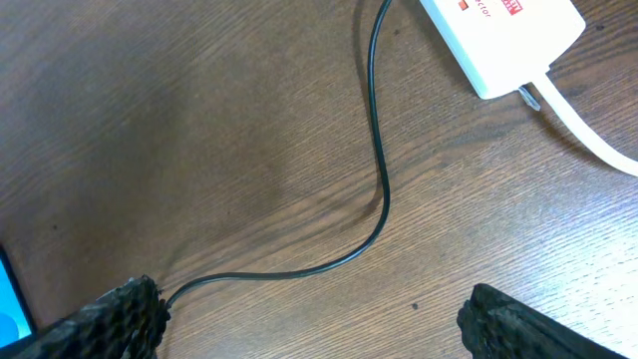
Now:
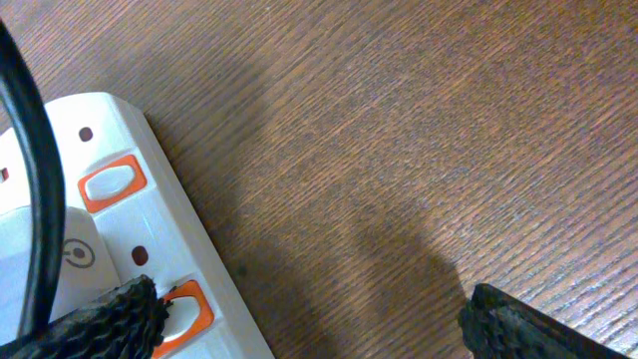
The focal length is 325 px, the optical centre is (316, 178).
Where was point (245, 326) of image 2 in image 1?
out of view
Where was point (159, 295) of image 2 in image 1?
on the gripper
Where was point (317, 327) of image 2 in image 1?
out of view
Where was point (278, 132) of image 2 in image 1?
out of view
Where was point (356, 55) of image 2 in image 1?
out of view
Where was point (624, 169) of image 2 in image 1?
out of view
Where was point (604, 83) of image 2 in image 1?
out of view
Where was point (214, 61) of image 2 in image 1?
out of view
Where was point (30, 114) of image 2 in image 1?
out of view
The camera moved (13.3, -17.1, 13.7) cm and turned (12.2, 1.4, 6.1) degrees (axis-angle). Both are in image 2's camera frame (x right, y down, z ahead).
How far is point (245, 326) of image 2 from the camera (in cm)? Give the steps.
Match in image 1: out of view, so can't triangulate
Depth ≈ 10.4 cm
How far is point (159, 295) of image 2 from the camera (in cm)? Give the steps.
Match in image 1: it moves with the camera, so can't triangulate
Depth ≈ 10.0 cm
